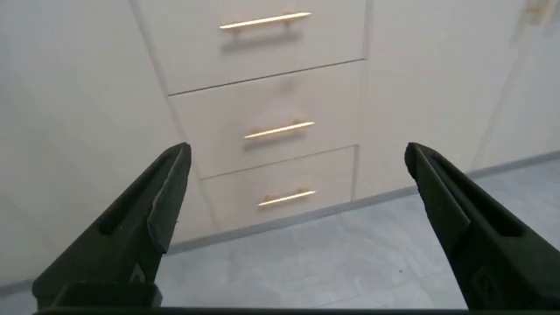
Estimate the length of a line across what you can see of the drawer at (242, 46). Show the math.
Real span: about 40.8 cm
Edge pixels: (152, 46), (362, 46)
Span in the image = 362 - 152 = 210 px
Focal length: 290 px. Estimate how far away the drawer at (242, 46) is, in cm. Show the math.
Depth = focal length * real span / span in the image = 290 * 40.8 / 210 = 56.3 cm
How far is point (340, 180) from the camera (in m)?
0.83
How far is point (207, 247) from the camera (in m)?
0.89
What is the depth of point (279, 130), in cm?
66.2
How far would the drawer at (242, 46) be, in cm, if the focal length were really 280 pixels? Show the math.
Depth = focal length * real span / span in the image = 280 * 40.8 / 210 = 54.4 cm
